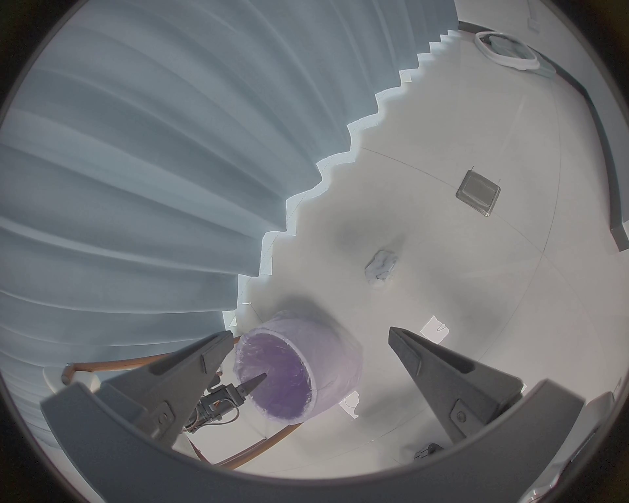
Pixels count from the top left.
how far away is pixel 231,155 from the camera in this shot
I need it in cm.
Approximately 38.9 cm

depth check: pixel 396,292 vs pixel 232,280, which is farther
Pixel 232,280

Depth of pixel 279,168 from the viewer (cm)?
Approximately 49.3 cm

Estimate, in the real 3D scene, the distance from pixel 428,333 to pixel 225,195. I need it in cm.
Approximately 64.6 cm

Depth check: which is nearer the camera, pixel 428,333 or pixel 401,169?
Pixel 428,333

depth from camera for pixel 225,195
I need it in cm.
Approximately 39.1 cm

